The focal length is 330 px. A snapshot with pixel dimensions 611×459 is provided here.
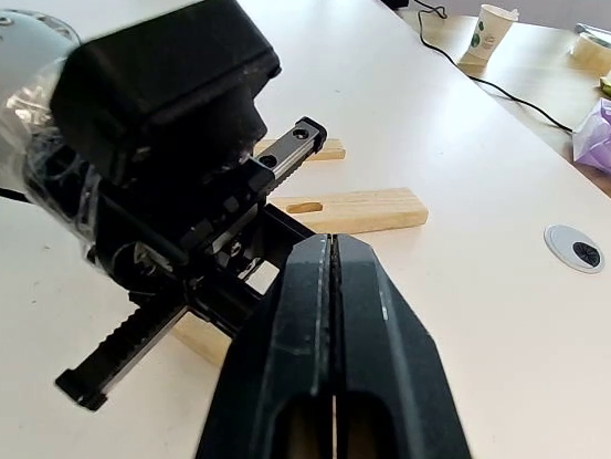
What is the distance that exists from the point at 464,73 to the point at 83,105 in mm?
626

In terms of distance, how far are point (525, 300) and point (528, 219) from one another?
97 millimetres

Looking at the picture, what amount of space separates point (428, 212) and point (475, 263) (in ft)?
0.184

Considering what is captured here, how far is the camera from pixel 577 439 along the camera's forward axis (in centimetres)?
18.8

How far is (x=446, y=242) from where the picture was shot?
0.278 metres

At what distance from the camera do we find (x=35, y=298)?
21.5 cm

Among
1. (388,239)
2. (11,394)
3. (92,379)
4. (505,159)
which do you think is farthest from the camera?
(505,159)

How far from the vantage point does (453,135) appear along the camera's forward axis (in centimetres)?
38.6

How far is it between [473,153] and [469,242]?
5.47 inches

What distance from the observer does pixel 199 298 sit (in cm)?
12.2

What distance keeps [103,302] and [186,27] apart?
18.6cm

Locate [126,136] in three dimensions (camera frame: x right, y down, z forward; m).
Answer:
(-0.043, -0.022, 0.084)

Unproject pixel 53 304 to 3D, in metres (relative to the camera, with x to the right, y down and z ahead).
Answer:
(-0.151, 0.045, 0.213)

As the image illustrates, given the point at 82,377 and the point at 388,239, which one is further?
the point at 388,239

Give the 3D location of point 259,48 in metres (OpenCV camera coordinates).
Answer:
(-0.013, -0.053, 0.099)

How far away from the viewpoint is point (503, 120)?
0.429m

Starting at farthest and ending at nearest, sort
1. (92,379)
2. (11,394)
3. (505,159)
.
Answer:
(505,159) > (11,394) > (92,379)

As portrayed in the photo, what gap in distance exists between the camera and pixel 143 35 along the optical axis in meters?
0.082

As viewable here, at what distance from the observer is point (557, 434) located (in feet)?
0.620

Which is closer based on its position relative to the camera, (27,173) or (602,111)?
(27,173)

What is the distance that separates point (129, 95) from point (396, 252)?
0.732ft

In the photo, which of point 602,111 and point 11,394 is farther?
point 602,111

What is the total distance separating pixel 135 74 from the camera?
81 millimetres
